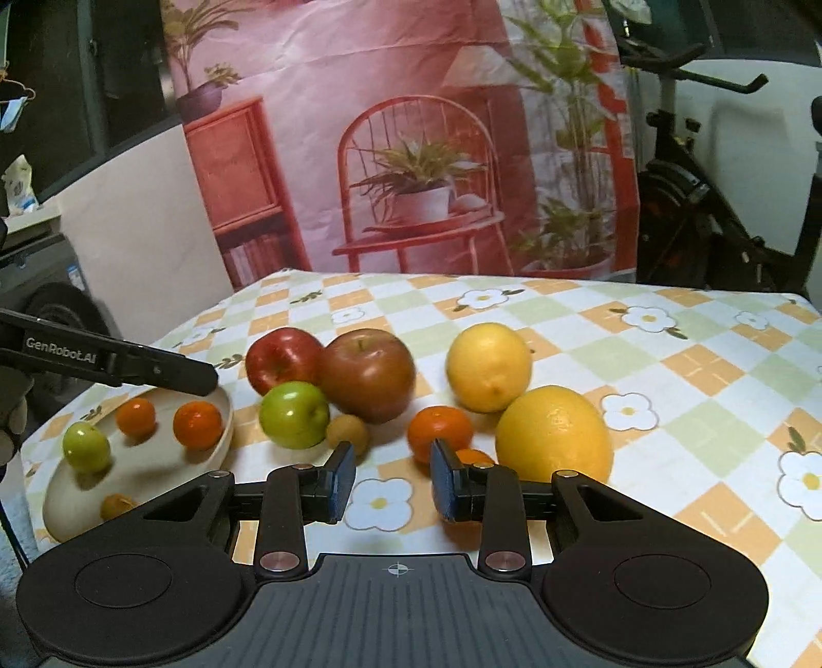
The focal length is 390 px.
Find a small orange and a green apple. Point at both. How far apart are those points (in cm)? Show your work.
Small orange: at (446, 423), depth ≈ 20.8 cm
Green apple: at (295, 416), depth ≈ 23.3 cm
Difference across the image ≈ 9.0 cm
Depth difference = 23.3 − 20.8 = 2.5 cm
Straight-line distance = √(difference across the image² + depth difference²) = √(9.0² + 2.5²) = 9.3 cm
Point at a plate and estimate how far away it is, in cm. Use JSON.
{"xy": [147, 469], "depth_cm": 25.5}
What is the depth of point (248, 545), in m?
0.182
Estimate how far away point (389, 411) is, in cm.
24.3
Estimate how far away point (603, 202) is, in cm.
96.7
